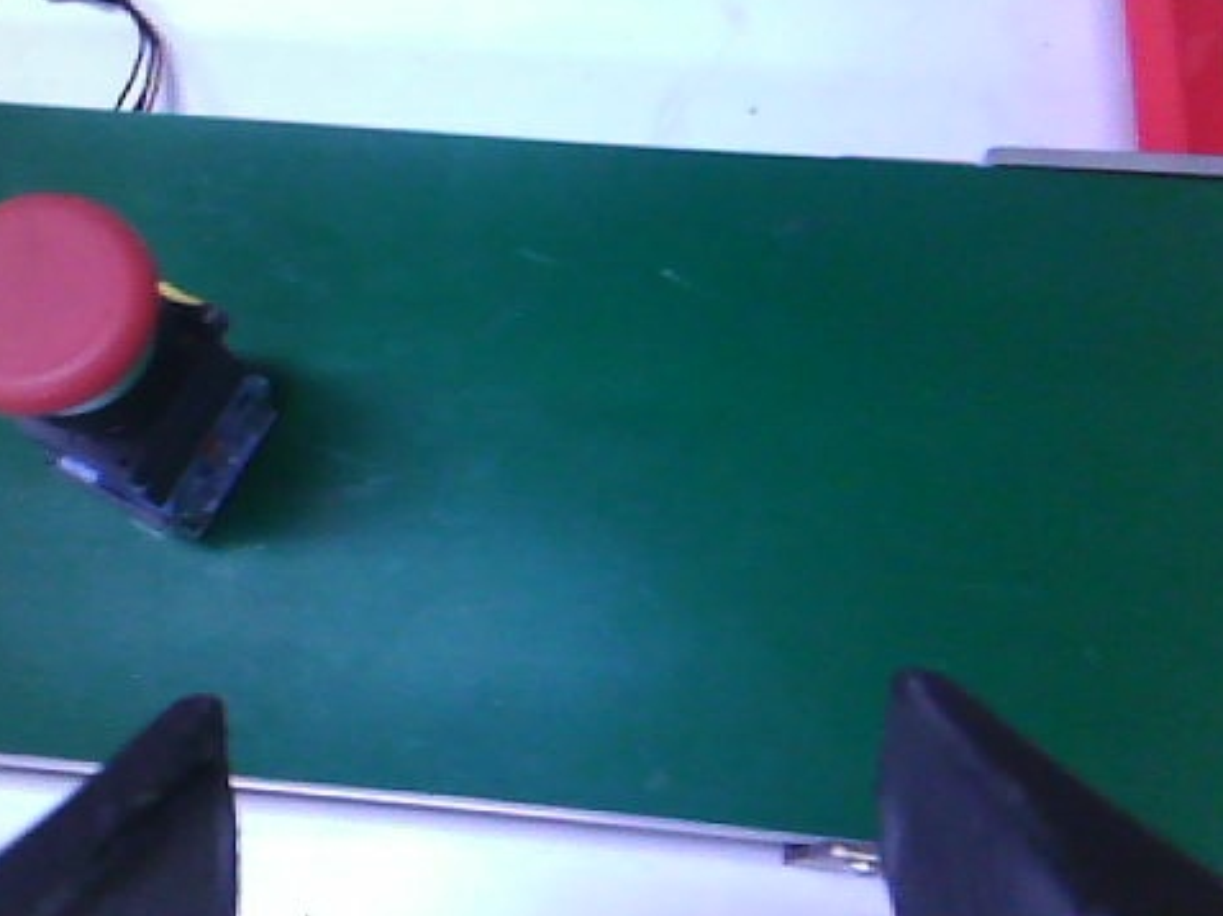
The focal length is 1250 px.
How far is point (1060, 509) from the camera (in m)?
0.257
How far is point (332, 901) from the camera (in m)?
0.298
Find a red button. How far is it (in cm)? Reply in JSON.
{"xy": [34, 306], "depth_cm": 19.1}
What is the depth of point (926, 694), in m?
0.108
